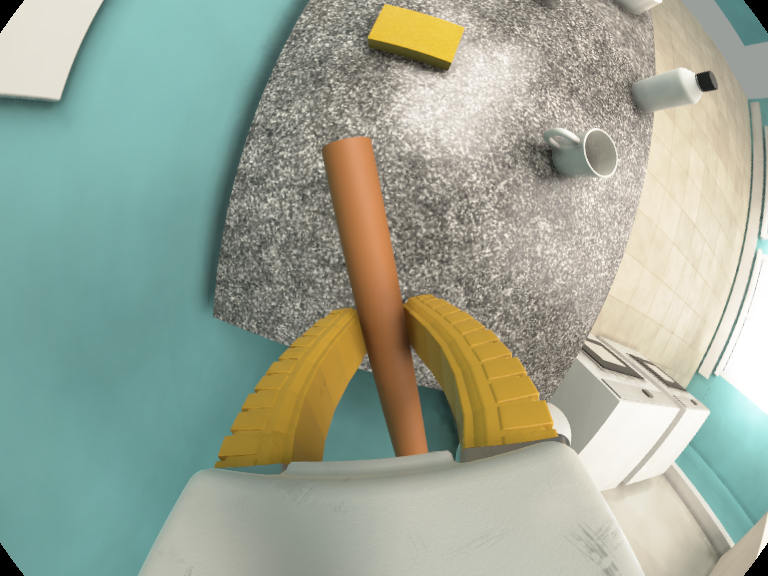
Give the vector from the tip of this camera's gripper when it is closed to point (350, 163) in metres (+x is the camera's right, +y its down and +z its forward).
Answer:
(-0.016, -0.079, -0.048)

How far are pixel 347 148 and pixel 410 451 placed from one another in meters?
0.193

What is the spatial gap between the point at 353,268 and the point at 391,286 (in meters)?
0.021

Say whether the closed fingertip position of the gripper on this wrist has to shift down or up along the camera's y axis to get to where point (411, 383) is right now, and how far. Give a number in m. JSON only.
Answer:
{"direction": "down", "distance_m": 0.035}

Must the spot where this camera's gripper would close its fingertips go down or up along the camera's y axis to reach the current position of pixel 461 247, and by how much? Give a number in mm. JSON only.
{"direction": "up", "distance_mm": 80}

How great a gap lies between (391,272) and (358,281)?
1.7 cm

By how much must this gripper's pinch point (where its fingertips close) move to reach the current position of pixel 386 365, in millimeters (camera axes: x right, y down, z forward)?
(1, 21, -16)

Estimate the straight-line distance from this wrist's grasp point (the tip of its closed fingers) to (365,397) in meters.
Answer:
1.222

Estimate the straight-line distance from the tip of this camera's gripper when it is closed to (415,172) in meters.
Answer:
0.261

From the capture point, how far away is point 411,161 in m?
0.348

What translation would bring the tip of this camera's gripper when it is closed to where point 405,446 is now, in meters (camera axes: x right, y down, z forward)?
(0.014, 0.089, 0.005)

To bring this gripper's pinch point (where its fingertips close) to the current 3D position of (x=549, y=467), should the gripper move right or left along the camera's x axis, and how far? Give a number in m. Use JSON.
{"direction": "right", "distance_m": 0.027}

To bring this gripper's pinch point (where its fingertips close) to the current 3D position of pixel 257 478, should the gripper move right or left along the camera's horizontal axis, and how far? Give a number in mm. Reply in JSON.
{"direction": "left", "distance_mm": 27}

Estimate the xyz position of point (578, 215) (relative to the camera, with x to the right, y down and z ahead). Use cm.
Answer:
(31.5, -11.7, 36.3)

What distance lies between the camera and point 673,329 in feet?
4.753

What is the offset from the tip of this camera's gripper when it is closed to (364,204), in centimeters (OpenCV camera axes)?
(-1.0, -6.1, -4.2)

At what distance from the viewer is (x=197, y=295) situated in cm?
39.9

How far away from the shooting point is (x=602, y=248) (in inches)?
14.86

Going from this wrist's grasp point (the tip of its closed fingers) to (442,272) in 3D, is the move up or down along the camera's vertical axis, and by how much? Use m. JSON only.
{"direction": "up", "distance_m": 0.044}

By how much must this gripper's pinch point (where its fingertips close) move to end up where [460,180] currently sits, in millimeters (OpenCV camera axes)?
(105, -171, 188)
